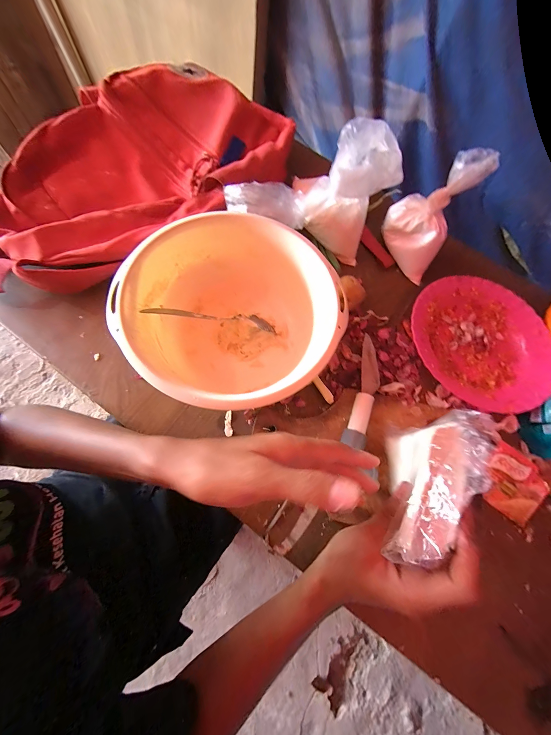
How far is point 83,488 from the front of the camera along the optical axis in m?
0.38

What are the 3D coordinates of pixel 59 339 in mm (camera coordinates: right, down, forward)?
(-299, -39, 357)

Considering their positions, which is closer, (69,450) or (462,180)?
(69,450)

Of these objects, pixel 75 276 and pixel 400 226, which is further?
pixel 400 226

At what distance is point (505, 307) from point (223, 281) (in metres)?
0.46

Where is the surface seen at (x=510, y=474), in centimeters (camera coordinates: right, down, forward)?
(30.7, 13.9, 33.7)

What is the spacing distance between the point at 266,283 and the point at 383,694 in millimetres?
1334

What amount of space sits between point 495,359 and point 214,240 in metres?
0.45

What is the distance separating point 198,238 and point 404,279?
34.2cm

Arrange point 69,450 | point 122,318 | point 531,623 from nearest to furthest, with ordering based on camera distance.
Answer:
point 69,450 < point 122,318 < point 531,623

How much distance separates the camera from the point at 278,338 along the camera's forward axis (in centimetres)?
38.0

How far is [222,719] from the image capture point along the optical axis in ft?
0.85

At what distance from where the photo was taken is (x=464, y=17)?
1.379 ft

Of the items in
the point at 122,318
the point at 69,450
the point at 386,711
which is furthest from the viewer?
the point at 386,711

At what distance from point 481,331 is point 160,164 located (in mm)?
592

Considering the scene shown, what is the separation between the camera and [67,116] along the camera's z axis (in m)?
0.41

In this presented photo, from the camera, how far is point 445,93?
49.7 cm

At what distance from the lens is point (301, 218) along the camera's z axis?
1.223 ft

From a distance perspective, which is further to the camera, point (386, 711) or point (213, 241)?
point (386, 711)

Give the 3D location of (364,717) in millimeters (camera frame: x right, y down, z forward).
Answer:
(285, 1119, 824)

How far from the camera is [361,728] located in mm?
816

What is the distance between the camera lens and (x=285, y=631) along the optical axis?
0.813 ft

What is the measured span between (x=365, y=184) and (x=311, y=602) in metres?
0.46
